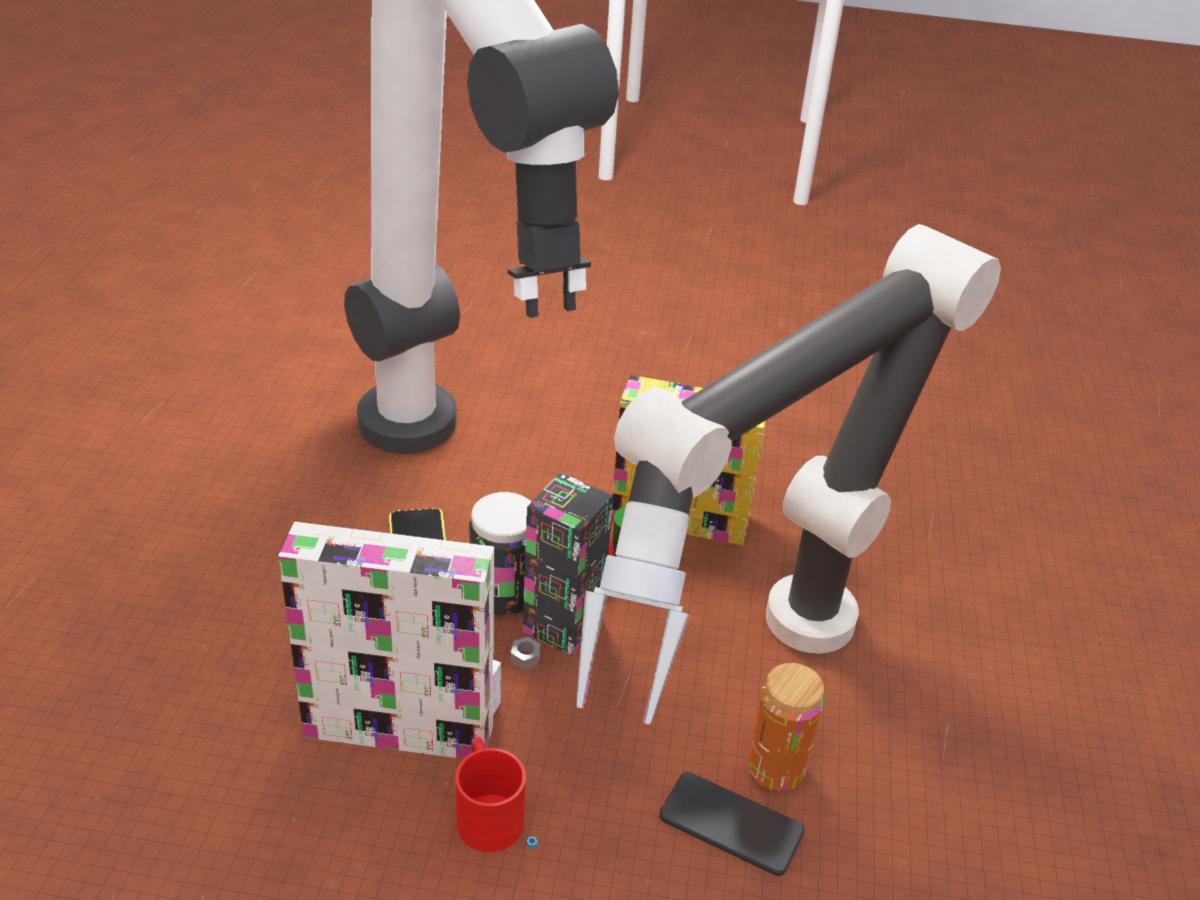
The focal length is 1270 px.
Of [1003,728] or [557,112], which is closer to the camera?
[557,112]

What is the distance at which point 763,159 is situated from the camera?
2.57 metres

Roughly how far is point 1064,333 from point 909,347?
2.958 feet

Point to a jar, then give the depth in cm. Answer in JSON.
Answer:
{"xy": [785, 726], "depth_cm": 129.9}

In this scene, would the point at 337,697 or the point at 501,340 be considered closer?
the point at 337,697

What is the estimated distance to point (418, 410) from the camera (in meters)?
1.77

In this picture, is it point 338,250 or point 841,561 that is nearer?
point 841,561

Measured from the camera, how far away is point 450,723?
1344 millimetres

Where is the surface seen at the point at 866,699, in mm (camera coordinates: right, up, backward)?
(310, -291, -1479)

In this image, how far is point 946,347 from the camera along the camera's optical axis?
2071 millimetres

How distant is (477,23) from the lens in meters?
1.28

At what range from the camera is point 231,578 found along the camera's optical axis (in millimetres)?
1572

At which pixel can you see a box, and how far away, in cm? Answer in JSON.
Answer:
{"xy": [564, 558], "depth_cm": 141.7}

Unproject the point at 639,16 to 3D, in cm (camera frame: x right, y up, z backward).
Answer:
(8.2, 90.2, -264.0)

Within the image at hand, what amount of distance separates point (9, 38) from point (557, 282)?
1.55 meters

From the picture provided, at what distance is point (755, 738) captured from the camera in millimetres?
1348

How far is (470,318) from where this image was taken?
2.06 m

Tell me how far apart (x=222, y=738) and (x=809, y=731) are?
63.2 centimetres

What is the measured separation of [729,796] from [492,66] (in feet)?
2.61
